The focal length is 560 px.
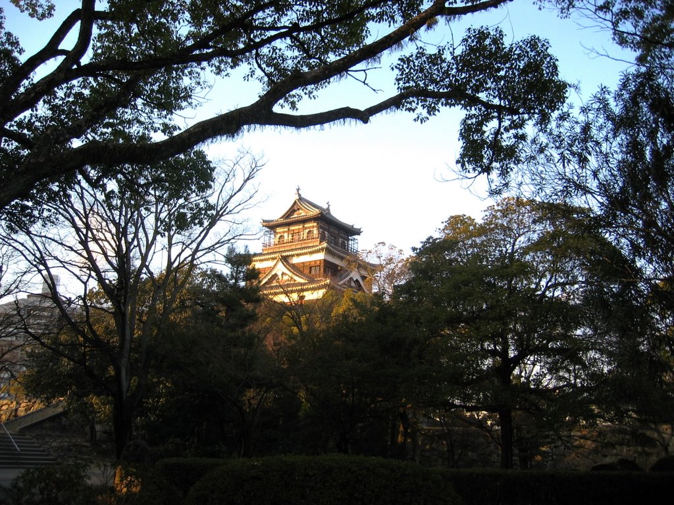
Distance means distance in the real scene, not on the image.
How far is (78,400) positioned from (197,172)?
11033mm

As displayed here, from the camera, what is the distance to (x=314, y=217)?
38375 mm

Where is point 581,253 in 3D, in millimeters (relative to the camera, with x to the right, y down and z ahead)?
(4156, 17, 9453)

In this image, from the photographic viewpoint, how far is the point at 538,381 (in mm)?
10742

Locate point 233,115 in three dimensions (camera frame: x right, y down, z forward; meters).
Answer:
(-0.87, -1.16, 4.69)

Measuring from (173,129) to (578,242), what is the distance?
6705mm

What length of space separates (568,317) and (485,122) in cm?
566

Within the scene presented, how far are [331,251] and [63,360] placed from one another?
23.8m

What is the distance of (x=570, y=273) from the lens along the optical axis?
34.7ft

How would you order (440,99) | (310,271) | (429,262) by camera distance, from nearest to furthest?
(440,99), (429,262), (310,271)

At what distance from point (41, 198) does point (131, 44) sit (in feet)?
9.65

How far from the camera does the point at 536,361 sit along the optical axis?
1084 centimetres

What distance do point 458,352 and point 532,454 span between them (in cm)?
438

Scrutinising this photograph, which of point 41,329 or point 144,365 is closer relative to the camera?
point 144,365

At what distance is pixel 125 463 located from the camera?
7117mm

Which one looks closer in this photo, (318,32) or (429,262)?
(318,32)

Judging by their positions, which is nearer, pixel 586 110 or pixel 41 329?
pixel 586 110

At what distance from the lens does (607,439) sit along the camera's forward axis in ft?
43.0

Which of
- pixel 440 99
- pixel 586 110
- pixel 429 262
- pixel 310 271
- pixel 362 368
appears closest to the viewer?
pixel 440 99

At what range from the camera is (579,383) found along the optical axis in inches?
397

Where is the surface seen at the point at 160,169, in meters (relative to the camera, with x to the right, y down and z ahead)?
(-2.32, -1.09, 7.33)

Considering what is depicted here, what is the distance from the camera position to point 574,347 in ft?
30.3

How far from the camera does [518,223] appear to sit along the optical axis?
1242 cm
